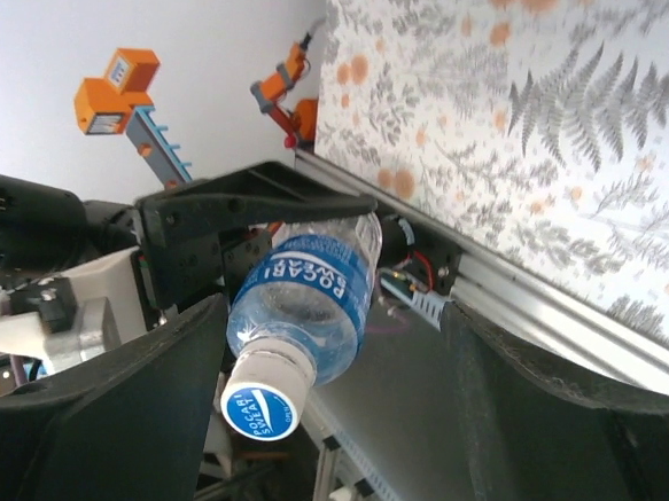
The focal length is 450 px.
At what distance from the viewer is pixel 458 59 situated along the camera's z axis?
1.586 feet

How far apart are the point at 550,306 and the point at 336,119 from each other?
16.59 inches

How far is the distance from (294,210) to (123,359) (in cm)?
16.1

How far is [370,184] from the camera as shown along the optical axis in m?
0.654

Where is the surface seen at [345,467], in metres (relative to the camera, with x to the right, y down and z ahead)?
(0.022, 0.417, 0.866)

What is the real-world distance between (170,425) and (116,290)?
144mm

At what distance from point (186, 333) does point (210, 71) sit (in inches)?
26.21

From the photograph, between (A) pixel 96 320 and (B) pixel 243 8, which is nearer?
(A) pixel 96 320

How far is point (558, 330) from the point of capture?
437 millimetres

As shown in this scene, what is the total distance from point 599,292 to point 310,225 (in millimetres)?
291

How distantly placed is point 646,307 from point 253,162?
0.615 m

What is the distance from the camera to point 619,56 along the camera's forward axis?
0.351 meters

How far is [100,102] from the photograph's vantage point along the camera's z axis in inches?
24.39

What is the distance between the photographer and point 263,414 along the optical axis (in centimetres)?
16.1

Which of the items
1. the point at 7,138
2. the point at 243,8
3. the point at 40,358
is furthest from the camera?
the point at 243,8

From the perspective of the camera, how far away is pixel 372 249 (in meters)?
0.257

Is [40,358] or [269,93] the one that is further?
[269,93]

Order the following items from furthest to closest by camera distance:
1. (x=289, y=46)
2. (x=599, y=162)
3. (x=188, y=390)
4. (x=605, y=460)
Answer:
(x=289, y=46), (x=599, y=162), (x=188, y=390), (x=605, y=460)

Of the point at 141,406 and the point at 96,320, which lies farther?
the point at 96,320

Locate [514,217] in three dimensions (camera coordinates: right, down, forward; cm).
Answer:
(18.4, -3.4, 45.7)

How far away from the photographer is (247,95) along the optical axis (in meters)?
0.735

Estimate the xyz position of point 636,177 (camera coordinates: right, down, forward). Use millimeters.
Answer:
(241, -59, 355)

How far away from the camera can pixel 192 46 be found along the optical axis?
0.657 meters
